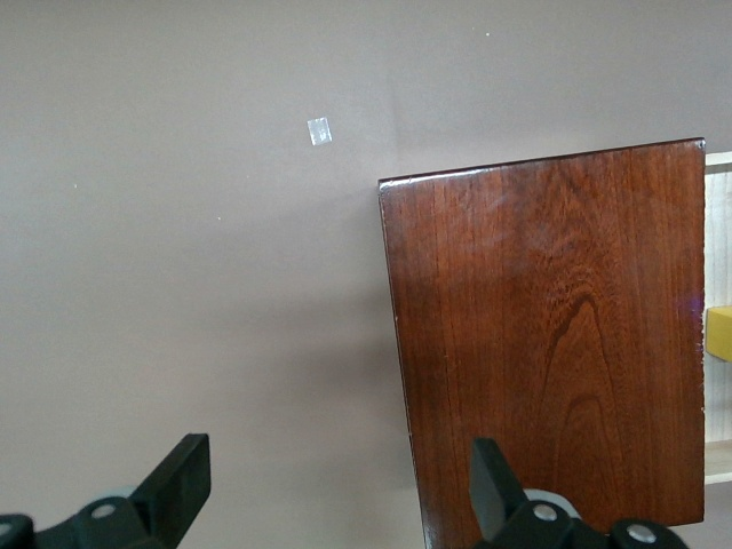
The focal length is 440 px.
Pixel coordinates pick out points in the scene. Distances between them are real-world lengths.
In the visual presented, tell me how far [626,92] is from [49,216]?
0.73 meters

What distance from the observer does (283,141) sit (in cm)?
54.1

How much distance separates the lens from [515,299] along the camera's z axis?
36.2cm

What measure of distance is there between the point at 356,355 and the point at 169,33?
1.487 feet

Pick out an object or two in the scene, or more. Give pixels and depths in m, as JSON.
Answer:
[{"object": "box", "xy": [549, 344], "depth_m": 0.369}]

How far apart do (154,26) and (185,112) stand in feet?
0.33

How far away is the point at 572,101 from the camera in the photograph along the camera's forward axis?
0.53m

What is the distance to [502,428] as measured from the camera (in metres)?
0.38

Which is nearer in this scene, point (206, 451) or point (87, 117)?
point (206, 451)

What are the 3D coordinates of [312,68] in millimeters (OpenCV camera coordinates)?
(-68, -252, 526)

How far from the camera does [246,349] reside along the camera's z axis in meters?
0.59

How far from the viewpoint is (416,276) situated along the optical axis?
358 millimetres

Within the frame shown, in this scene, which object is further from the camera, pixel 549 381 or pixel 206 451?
pixel 549 381

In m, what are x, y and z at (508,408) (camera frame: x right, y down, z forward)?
(0.119, 0.111, 0.379)

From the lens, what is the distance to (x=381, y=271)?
571 millimetres

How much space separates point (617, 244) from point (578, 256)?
3.2 centimetres

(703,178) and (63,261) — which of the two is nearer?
(703,178)

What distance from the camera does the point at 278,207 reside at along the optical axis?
55.6 centimetres
